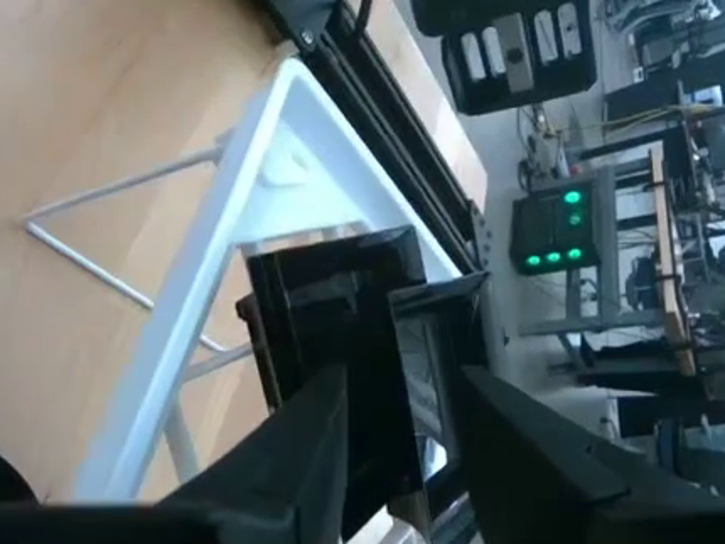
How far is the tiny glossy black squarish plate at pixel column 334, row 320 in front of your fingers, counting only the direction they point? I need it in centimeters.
about 0.9 centimeters

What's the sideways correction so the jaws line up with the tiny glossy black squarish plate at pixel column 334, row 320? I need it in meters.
0.012 meters left

